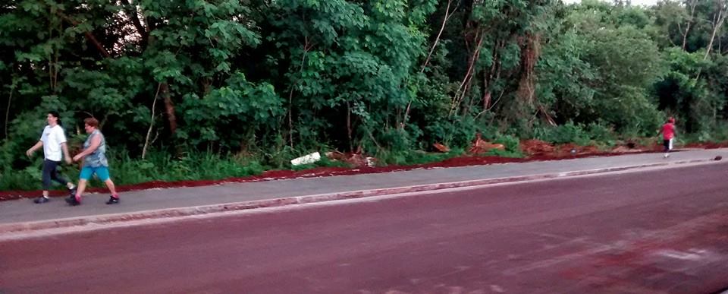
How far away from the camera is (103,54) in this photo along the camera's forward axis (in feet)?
46.2

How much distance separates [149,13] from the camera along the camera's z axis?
497 inches

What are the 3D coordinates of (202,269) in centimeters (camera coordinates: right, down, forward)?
(-174, 131, 636)

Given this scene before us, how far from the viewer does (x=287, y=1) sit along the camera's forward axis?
14625 mm

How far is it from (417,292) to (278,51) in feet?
37.2

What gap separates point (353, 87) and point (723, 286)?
11304 millimetres

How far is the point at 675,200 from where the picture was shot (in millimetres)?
11633

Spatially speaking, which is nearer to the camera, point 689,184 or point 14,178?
point 14,178

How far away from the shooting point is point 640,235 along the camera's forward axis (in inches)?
330

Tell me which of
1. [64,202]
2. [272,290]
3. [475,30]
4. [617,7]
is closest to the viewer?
[272,290]

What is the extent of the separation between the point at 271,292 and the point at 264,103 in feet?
30.0

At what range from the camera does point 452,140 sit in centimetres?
2122

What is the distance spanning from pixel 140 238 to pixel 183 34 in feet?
21.7

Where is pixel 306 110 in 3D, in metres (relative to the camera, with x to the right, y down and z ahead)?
(-1.64, -1.04, 16.94)

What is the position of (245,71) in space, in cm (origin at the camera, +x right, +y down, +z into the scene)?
(-322, -204, 1608)

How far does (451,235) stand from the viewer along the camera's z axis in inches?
324

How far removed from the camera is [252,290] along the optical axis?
5668mm

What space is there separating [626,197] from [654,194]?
955 millimetres

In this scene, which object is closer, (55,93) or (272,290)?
(272,290)

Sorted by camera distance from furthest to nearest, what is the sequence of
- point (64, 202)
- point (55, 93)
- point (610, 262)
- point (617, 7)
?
point (617, 7) > point (55, 93) > point (64, 202) > point (610, 262)

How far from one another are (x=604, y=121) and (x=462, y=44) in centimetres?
1092

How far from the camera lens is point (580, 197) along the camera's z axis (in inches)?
474

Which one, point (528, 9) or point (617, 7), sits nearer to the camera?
point (528, 9)
